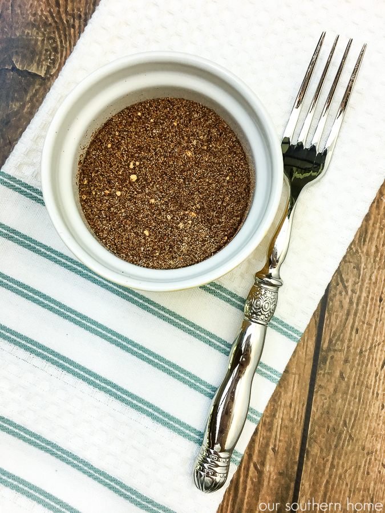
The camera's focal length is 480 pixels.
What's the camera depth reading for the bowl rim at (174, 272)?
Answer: around 19.3 cm
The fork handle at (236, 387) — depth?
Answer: around 20.5 cm
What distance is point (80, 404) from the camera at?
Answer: around 21.4 cm
